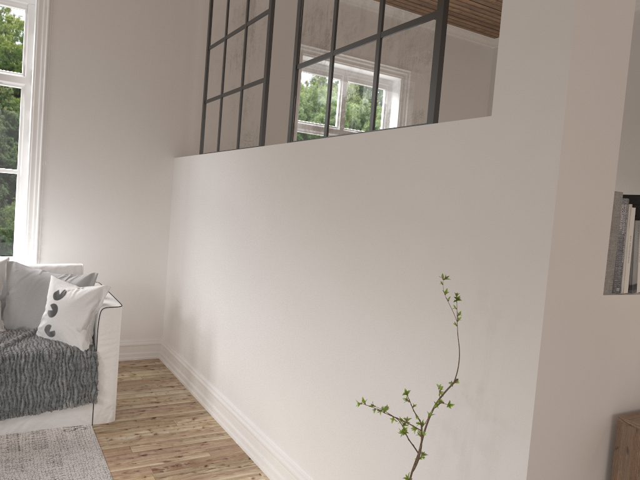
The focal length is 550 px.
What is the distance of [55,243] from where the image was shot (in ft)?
12.6

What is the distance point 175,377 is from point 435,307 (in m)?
2.66

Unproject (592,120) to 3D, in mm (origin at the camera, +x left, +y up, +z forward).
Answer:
(-669, 294, 1361)

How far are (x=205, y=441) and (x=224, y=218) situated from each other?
4.01ft

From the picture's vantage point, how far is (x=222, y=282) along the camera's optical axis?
3211 millimetres

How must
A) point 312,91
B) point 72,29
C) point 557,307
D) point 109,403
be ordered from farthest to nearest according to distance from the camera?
point 72,29 > point 109,403 > point 312,91 > point 557,307

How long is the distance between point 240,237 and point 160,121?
1.60 meters

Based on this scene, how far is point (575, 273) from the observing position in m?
1.38

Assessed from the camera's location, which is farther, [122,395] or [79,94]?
[79,94]

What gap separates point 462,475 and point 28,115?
365 cm

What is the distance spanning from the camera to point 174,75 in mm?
4129

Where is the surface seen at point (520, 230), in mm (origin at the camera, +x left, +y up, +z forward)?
(-508, 23, 1405)

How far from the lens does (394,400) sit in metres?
1.81

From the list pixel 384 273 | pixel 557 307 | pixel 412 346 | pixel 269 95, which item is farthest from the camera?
pixel 269 95

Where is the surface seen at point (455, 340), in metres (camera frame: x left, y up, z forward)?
(-0.39, -0.29, 1.59)

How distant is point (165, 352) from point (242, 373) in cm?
146

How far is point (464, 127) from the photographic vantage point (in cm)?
159

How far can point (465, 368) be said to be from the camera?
5.08 feet

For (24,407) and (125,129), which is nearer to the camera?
(24,407)

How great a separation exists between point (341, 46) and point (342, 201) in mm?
748

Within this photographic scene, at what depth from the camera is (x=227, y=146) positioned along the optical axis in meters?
3.57

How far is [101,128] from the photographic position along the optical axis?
3.91 metres
